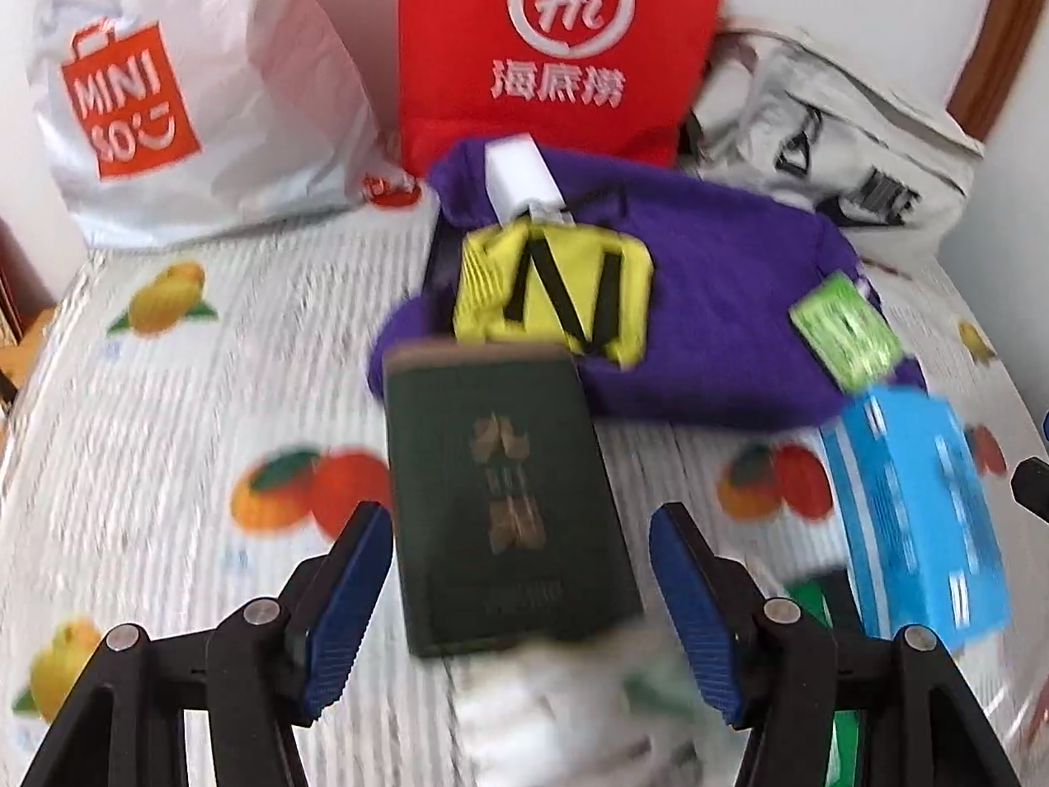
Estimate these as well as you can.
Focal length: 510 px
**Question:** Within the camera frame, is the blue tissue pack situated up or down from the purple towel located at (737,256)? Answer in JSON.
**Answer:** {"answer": "down"}

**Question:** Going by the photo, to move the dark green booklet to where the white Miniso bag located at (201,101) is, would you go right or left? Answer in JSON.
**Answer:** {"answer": "left"}

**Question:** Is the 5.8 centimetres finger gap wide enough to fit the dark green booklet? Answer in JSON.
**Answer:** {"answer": false}

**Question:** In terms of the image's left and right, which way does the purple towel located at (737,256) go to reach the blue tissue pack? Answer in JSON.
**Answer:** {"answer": "right"}

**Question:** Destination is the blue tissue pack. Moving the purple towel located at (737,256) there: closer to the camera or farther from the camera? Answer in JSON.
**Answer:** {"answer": "closer"}

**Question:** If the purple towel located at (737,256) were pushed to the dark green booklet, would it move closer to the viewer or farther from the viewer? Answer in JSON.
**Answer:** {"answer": "closer"}

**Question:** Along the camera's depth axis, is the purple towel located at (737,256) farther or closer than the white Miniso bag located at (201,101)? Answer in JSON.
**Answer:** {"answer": "farther"}

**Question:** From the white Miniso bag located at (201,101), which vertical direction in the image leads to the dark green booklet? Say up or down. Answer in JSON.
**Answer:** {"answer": "down"}

